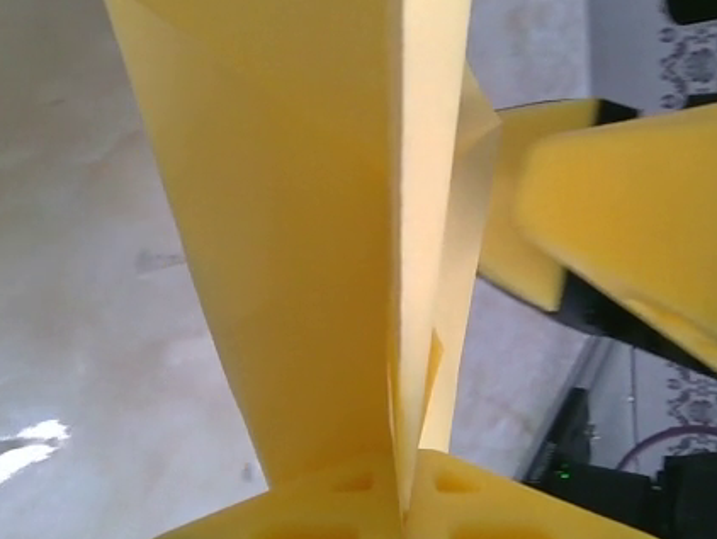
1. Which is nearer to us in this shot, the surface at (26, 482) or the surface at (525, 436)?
The surface at (26, 482)
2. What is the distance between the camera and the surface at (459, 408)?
About 32.2 centimeters
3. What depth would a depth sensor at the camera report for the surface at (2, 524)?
About 13.8 centimeters
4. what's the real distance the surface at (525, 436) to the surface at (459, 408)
About 11.0 centimeters
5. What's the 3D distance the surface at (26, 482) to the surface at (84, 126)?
About 7.4 centimeters
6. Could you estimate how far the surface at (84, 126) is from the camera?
About 14.6 centimeters
